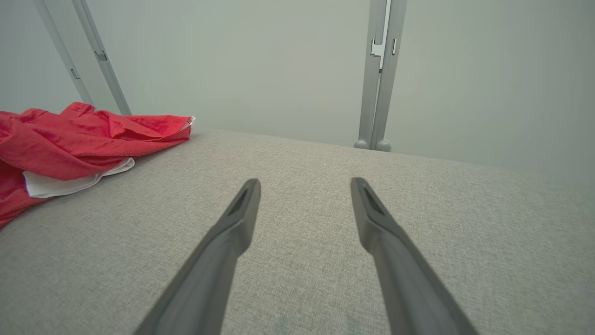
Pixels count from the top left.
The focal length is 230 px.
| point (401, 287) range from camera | 6.2 centimeters |
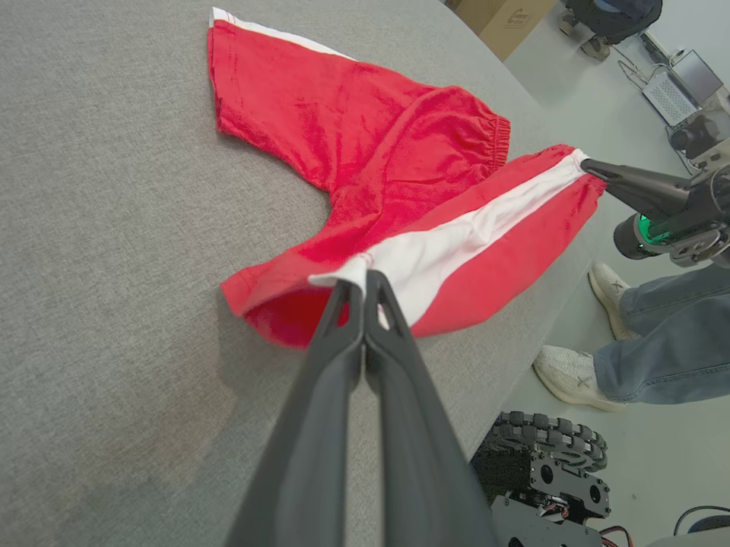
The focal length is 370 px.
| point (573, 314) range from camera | 94.7 centimeters |
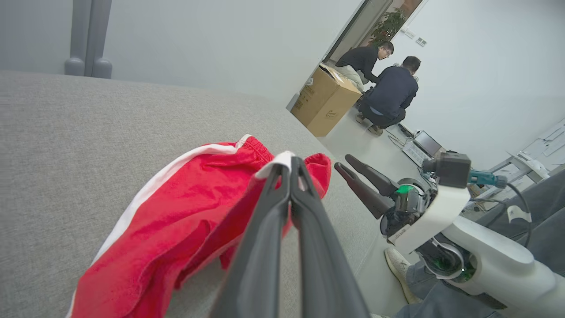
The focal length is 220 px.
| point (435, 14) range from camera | 294.2 centimeters |
